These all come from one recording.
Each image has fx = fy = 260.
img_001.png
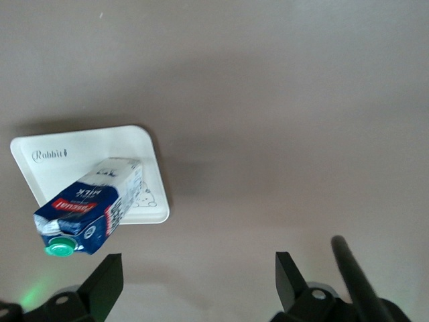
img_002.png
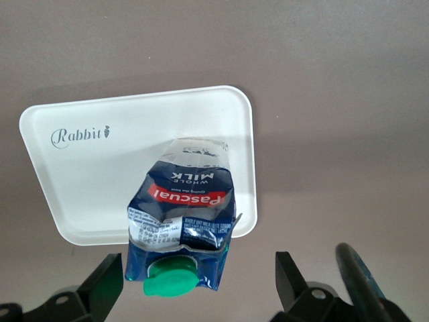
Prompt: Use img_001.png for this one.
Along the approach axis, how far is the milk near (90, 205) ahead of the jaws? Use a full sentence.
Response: The milk near (90, 205) lies ahead of the gripper tips, along the gripper axis, by 0.197 m.

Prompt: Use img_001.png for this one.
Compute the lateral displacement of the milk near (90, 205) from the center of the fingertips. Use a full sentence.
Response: To be in line with the milk near (90, 205), the fingertips should slide 0.162 m left.

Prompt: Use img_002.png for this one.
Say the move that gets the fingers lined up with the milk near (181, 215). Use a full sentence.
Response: To aim the arm at the milk near (181, 215), jog it 0.011 m left and 0.025 m up.

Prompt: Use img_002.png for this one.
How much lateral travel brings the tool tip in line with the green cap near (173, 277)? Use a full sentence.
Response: Laterally, the green cap near (173, 277) lies away from the gripper tips by 0.015 m left.

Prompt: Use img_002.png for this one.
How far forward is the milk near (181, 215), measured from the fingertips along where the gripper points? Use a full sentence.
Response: The milk near (181, 215) lies ahead of the gripper tips, along the gripper axis, by 0.006 m.

